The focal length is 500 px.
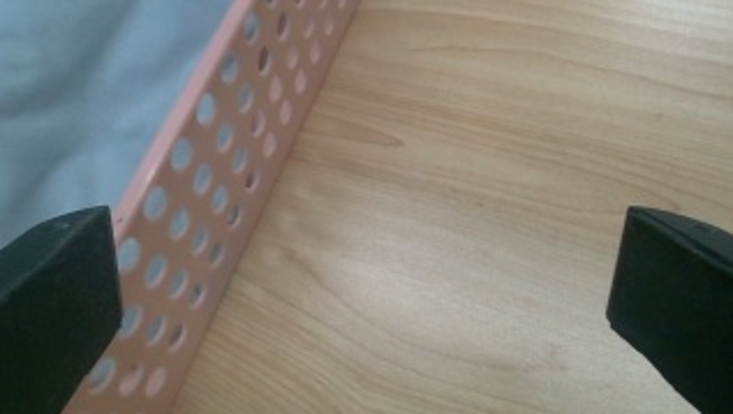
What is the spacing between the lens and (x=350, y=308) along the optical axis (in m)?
0.18

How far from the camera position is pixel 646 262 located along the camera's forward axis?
0.08 meters

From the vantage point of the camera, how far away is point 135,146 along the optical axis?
20.2 cm

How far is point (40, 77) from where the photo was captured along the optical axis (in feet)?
0.60

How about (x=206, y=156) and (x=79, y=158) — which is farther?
(x=79, y=158)

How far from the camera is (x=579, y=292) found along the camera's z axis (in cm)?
17.3

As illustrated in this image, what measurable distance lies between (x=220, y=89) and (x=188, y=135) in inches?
0.70

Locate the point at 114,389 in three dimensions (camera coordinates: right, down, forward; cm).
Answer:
(-7.0, 5.1, 13.5)

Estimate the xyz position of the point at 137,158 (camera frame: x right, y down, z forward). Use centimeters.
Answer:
(-9.6, -2.0, 20.1)

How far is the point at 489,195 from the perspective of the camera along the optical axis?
0.625ft

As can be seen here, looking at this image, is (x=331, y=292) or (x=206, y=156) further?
(x=331, y=292)

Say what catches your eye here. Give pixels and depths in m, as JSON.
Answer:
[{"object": "cloth", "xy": [42, 107], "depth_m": 0.184}, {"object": "desk", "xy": [528, 144], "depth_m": 0.196}]

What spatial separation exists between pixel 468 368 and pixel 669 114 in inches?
4.67

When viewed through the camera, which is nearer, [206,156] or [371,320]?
[206,156]

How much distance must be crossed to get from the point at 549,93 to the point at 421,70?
51 millimetres

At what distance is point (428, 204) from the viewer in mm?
192

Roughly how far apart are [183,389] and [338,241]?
7.7 cm

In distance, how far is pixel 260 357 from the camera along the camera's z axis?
7.03 inches
